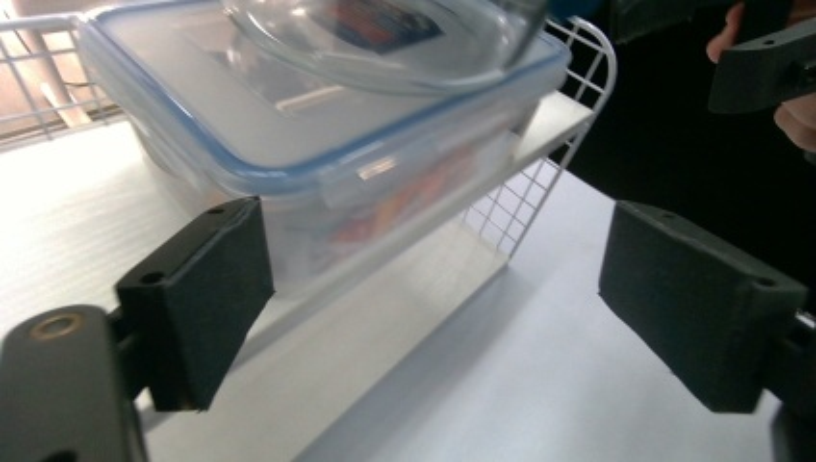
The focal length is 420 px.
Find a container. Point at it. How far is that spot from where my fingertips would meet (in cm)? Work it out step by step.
Where the fingertips would meet: at (445, 238), depth ≈ 11.2 cm
Container: at (385, 45), depth ≈ 18.1 cm
Forward = object depth - fingertip depth = 18.1 - 11.2 = 6.9 cm
Right of the fingertips ≈ -2.0 cm
Down from the fingertips ≈ -8.3 cm
Total distance = √(forward² + right² + down²) = √(6.9² + (-2.0)² + (-8.3)²) = 11.0 cm
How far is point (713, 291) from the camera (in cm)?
7.6
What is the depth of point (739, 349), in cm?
7.3
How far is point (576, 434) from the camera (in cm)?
35.7
